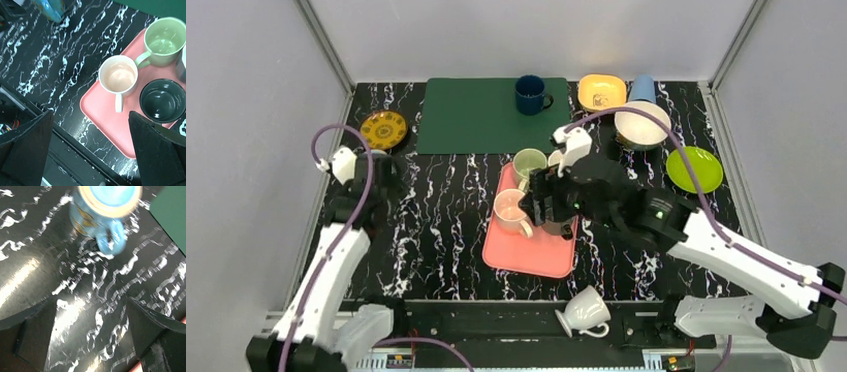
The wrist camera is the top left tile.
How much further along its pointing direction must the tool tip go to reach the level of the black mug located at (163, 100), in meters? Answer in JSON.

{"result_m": 0.144}

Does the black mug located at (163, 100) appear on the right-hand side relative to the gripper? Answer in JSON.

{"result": true}

